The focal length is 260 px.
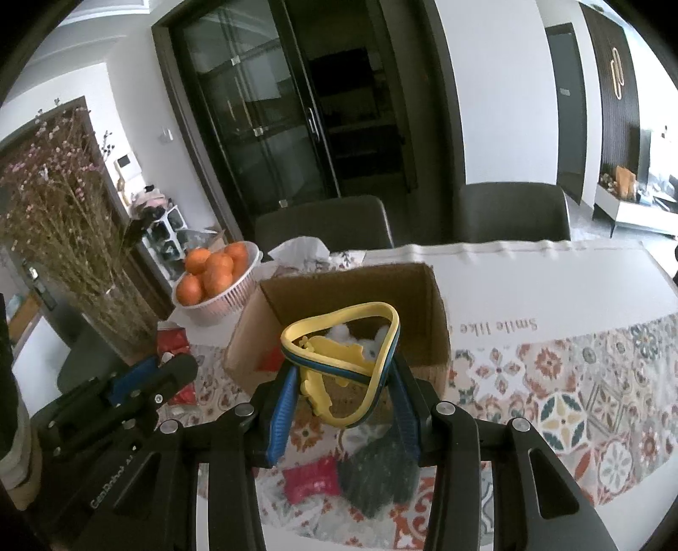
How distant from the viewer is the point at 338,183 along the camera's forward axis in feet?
4.828

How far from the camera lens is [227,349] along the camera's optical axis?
0.270m

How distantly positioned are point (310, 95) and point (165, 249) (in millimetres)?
1441

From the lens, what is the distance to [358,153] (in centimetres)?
142.5

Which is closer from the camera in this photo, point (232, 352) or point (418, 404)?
point (418, 404)

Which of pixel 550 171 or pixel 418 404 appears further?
pixel 550 171

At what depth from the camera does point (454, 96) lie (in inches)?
35.39

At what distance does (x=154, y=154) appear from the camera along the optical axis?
128.4 centimetres

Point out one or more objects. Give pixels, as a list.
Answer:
- box (432, 305)

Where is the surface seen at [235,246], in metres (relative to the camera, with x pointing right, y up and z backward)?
(-0.283, 0.120, -0.642)

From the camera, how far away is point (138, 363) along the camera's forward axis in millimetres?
125

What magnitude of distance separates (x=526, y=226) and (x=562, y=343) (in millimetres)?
368

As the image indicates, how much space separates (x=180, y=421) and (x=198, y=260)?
0.398m

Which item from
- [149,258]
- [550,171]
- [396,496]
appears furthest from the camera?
[149,258]

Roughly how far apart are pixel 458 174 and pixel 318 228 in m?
0.954

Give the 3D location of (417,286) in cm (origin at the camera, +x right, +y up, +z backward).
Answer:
(9.6, 0.7, -32.7)

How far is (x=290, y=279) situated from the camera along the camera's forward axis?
0.347 metres

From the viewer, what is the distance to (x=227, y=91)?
3.604ft
